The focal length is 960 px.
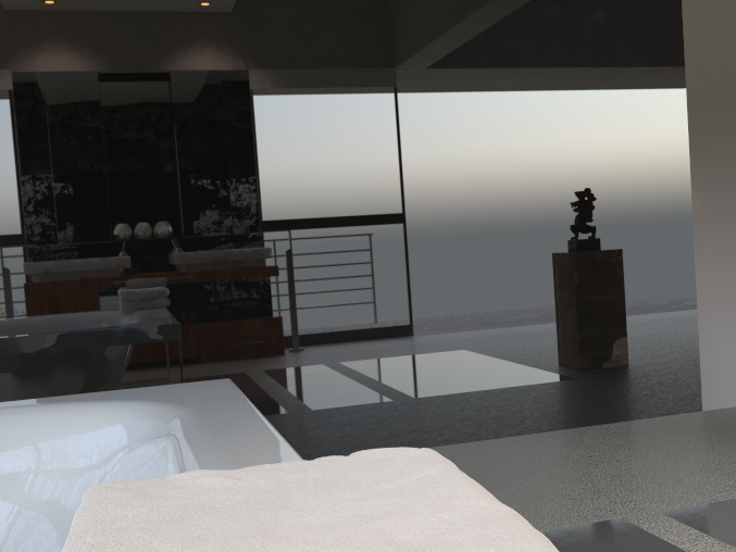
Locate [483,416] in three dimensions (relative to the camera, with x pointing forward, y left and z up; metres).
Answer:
(3.84, -0.46, -0.57)

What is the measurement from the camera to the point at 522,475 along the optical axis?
3230 millimetres

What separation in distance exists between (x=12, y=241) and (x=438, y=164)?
1574 millimetres

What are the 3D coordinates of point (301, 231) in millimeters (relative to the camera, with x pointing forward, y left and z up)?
(3658, 247, 165)

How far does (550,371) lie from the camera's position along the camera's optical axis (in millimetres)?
3910

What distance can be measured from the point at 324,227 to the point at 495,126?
805 mm

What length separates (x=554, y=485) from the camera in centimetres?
307

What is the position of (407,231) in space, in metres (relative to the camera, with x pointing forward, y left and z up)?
(3.76, -0.15, 0.17)

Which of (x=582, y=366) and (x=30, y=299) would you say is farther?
(x=582, y=366)

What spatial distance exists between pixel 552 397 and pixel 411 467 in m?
3.26

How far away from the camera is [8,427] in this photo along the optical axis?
2147 mm

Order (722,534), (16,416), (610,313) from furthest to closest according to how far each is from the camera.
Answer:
(610,313) > (722,534) > (16,416)

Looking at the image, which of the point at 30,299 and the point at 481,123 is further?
the point at 481,123

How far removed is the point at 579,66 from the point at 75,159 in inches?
78.5

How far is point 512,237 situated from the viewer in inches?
152

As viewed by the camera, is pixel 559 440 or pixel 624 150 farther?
pixel 624 150

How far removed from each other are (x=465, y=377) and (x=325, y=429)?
596mm

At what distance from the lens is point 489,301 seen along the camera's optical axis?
3.84m

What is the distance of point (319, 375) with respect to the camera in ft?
12.1

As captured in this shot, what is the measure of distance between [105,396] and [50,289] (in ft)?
4.26

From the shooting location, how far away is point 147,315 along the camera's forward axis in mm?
3529

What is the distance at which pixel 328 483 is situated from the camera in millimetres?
741

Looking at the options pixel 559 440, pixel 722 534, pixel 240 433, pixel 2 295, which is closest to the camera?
pixel 240 433
